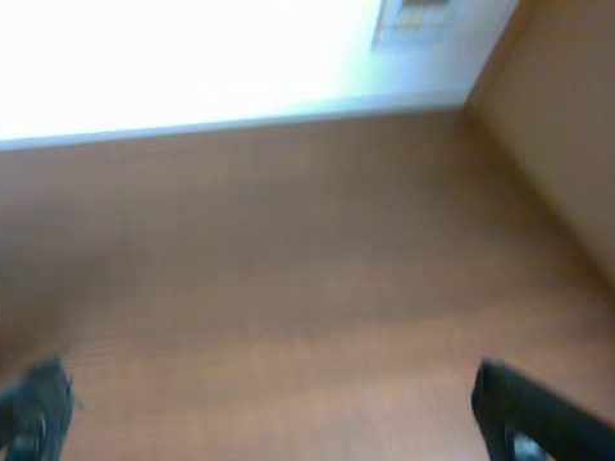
Depth to pixel (x=446, y=281), please.
=> The camera is 56.8cm from pixel (x=446, y=281).
I'm trying to figure out if pixel (x=294, y=161) or pixel (x=420, y=396) is closer to the camera. Which?
=> Pixel (x=420, y=396).
Pixel (x=338, y=185) and pixel (x=40, y=240): which is further from the camera?
=> It would be pixel (x=338, y=185).
